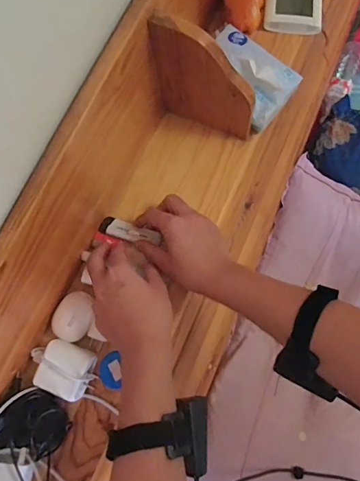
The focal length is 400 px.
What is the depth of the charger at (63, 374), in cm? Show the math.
Opposite edges: (30, 353), (89, 383)
True span ≈ 7.7 cm
Span in pixels = sqrt((89 - 30)^2 + (383 - 353)^2) = 66 px
Distance from the camera = focal length * true span / span in pixels = 400 * 7.7 / 66 = 46.7 cm
